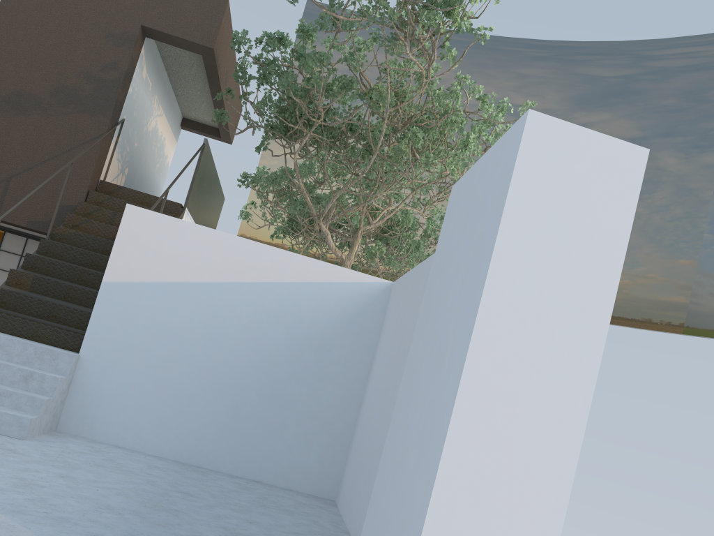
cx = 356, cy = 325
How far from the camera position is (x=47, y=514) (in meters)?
3.38

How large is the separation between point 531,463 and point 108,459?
13.3ft

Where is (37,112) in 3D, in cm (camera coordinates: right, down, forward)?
(-413, -276, 795)

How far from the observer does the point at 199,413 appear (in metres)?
5.91

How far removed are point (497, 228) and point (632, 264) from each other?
55.7ft

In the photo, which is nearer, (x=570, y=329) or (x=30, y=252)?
(x=570, y=329)

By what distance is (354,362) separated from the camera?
20.2ft

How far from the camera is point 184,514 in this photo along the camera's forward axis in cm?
410

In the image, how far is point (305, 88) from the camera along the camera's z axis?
8.15 metres

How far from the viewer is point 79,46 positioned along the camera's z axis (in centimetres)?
808

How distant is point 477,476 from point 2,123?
822cm

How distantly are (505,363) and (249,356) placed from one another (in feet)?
13.6

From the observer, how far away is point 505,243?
2190mm

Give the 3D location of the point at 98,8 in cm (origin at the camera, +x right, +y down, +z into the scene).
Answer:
(-342, -420, 815)

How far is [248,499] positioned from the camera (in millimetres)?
5069

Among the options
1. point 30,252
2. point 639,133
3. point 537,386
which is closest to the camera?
point 537,386

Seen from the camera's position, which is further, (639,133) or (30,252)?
(639,133)

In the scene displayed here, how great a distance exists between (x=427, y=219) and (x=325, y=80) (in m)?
6.76

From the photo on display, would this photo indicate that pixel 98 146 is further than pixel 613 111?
No

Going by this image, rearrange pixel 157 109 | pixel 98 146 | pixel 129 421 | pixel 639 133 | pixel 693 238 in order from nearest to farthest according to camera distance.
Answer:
pixel 129 421
pixel 98 146
pixel 157 109
pixel 693 238
pixel 639 133

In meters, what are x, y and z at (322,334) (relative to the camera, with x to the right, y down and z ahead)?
(-0.34, 0.08, 6.12)

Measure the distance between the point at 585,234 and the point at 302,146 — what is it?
6573mm

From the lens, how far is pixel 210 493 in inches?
194
